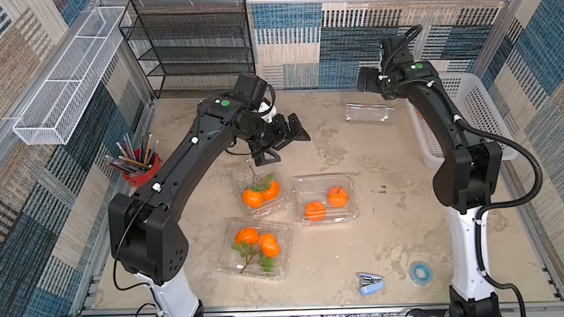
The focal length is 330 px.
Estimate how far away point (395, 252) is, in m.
0.865
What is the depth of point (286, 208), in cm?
94.2
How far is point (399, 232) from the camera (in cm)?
89.9
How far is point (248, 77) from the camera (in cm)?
66.5
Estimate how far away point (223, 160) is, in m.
1.050
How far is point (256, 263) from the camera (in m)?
0.822
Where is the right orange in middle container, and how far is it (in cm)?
(337, 196), 91.3 cm
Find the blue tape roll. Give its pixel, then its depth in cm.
(420, 274), 83.0 cm
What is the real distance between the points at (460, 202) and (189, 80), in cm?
96.1
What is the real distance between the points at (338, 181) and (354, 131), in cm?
24.5
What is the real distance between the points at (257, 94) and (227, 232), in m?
0.380
